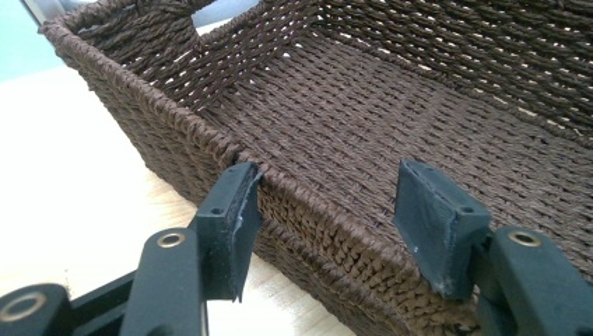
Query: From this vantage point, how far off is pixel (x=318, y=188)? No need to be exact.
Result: 23 cm.
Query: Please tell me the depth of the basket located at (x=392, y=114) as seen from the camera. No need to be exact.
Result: 27 cm.
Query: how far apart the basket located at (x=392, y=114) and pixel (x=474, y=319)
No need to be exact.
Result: 22 cm.
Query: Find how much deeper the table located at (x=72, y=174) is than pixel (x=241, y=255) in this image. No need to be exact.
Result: 17 cm.
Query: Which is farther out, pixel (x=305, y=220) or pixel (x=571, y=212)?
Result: Pixel (x=571, y=212).
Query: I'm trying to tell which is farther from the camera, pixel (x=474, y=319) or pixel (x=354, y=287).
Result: Pixel (x=354, y=287).
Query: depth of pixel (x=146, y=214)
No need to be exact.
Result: 23 cm.
